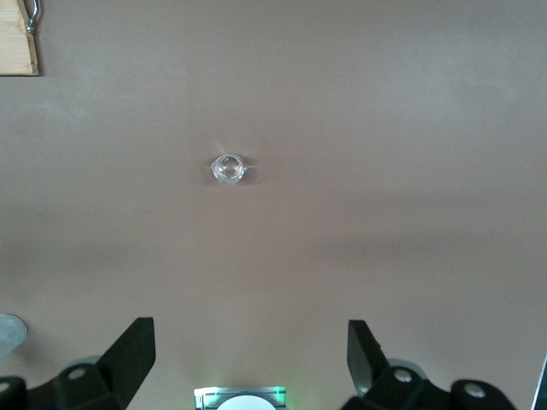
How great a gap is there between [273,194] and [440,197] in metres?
0.32

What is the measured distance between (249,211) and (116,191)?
24.1 cm

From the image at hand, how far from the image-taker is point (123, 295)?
0.65m

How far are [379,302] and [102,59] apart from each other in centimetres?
67.5

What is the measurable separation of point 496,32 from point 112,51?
64.1 cm

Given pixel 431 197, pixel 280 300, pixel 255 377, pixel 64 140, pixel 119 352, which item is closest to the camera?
pixel 119 352

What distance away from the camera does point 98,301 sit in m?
0.65

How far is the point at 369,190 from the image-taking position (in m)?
0.61

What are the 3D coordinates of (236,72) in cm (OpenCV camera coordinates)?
(-6.6, -22.5, 55.1)

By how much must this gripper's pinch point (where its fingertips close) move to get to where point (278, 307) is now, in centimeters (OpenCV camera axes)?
(1.6, 14.3, 50.3)

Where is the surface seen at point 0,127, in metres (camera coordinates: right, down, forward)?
(-0.468, -0.134, 0.557)

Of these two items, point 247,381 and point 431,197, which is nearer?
point 431,197

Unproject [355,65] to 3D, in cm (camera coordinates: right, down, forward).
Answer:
(13.6, -23.9, 55.7)

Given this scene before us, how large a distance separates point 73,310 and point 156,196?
29.5 cm

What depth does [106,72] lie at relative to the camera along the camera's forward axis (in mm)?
542

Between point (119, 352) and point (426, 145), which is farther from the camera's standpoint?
point (426, 145)

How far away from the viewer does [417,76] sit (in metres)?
0.57

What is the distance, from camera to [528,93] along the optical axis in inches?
22.93

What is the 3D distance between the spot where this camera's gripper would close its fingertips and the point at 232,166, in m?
0.45

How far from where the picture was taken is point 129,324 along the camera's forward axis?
66.1 centimetres

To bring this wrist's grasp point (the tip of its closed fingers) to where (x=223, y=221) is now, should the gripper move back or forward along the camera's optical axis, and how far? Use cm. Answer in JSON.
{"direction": "forward", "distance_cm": 45.2}

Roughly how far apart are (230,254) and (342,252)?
0.22 meters

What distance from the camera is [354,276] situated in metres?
0.66

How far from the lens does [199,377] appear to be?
701 millimetres

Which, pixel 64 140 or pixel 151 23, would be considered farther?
pixel 64 140

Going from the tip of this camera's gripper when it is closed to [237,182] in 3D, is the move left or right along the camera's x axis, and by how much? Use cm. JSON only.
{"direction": "left", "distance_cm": 5.9}

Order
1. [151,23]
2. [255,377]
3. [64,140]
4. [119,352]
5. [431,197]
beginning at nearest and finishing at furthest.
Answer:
[119,352], [151,23], [64,140], [431,197], [255,377]
